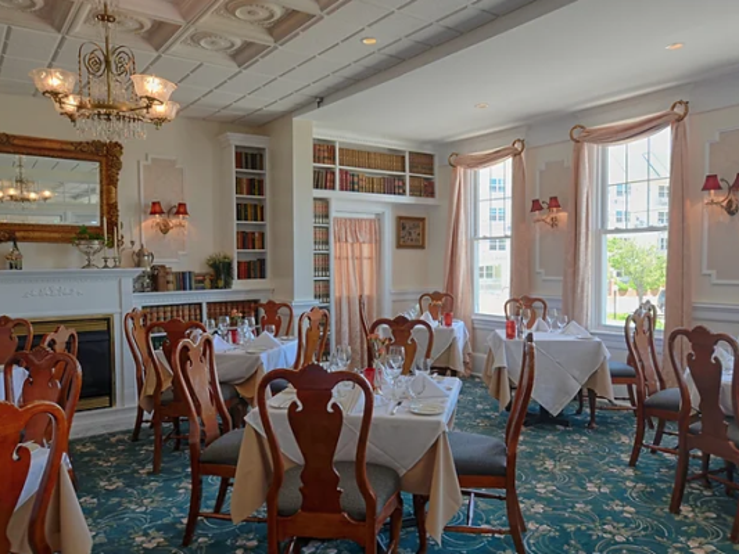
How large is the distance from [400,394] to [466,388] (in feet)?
12.6

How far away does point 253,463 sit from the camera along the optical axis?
8.75ft

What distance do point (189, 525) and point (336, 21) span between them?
11.3 feet

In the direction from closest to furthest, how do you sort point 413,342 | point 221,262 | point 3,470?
point 3,470 < point 413,342 < point 221,262

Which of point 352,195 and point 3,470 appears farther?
point 352,195

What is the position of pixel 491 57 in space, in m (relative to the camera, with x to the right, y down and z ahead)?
(0.98, -1.77, 4.56)

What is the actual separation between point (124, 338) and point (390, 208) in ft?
12.7

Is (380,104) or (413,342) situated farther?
(380,104)

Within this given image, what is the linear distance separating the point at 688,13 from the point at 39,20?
4544 mm

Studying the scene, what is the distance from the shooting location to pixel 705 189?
5.03 m

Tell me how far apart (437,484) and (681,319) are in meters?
3.78

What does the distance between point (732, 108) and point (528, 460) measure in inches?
142

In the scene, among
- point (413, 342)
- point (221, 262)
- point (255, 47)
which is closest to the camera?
point (413, 342)

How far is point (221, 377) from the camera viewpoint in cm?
446

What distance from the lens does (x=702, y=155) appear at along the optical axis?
5217mm

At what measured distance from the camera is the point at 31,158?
19.0 feet

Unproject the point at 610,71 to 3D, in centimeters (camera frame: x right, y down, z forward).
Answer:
(213, -182, 498)

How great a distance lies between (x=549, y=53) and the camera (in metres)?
4.48

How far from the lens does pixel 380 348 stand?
3.23 m

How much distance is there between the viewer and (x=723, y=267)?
508 cm

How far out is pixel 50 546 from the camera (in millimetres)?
2063

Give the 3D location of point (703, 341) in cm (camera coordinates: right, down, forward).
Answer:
(187, 36, 313)

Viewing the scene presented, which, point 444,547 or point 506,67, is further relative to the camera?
point 506,67
